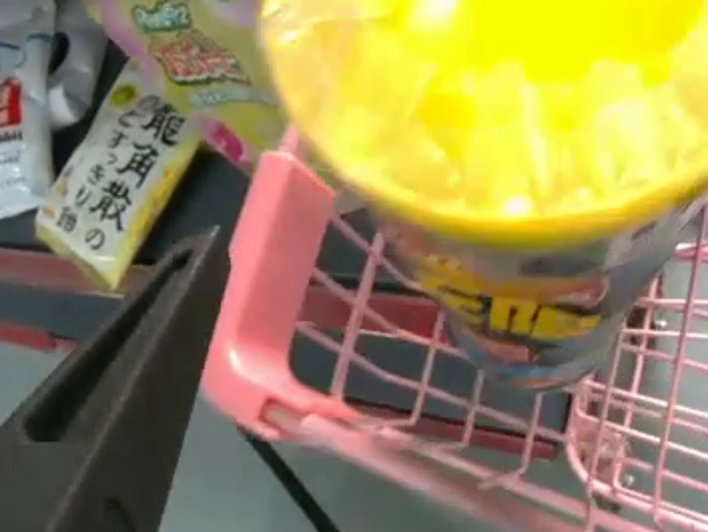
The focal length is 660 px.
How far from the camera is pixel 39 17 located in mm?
621

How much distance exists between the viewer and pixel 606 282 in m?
0.108

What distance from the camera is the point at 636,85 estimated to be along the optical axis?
2.82 inches

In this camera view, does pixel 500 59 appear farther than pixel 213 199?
No

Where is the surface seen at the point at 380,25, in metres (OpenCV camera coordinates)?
(0.003, -0.028, 0.079)

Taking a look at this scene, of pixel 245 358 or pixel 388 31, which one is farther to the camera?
pixel 245 358

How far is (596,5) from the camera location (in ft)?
0.239

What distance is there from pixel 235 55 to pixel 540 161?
0.296 meters

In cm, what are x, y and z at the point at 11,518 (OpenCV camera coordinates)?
(-3.5, 2.6, 7.1)

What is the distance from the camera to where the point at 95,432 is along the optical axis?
0.081 meters

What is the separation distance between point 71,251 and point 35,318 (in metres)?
0.713

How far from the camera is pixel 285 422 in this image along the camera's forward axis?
0.576 feet

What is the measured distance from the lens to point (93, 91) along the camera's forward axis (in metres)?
0.625

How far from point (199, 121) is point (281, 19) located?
14.23 inches

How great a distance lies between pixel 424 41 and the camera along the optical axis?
0.077 meters

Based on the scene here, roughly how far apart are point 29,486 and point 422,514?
2.830 ft

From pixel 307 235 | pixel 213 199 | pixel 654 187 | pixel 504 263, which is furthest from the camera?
pixel 213 199

